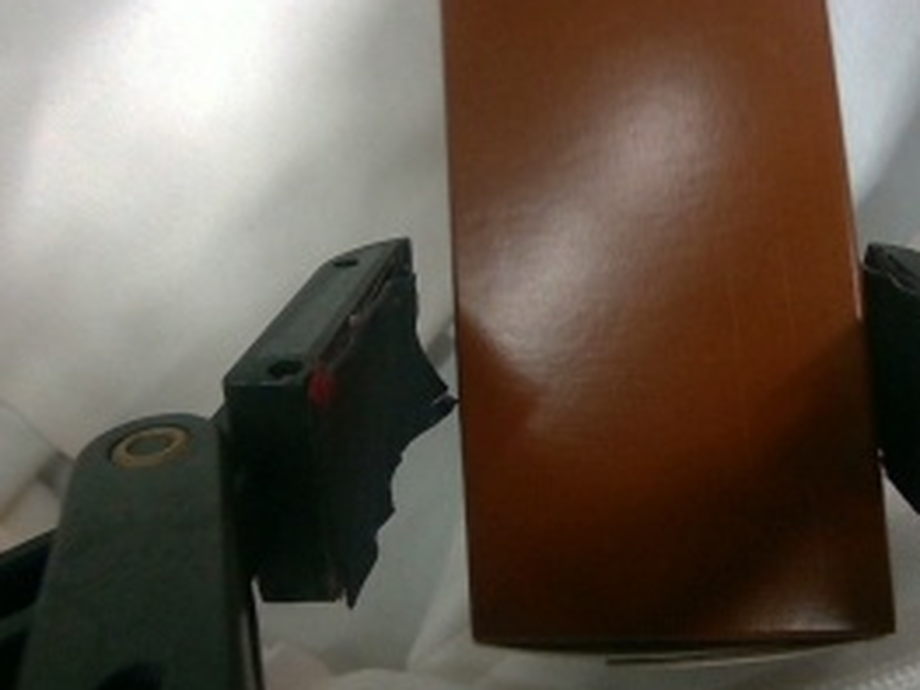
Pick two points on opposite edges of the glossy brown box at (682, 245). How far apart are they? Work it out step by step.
Actual size ≈ 4.4 cm
Endpoints: (456, 258), (850, 236)
Size in the image = √((850 − 456)² + (258 − 236)²) = 395 px
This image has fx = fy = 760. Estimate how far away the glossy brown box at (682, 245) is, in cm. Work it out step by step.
Distance from the camera = focal length × actual size / size in the image = 760 × 4.4 / 395 = 8.5 cm
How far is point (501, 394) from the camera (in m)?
0.081
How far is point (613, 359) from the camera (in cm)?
8.1
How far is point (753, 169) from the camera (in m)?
0.088
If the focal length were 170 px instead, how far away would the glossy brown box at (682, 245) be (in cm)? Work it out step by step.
Distance from the camera = focal length × actual size / size in the image = 170 × 4.4 / 395 = 1.9 cm
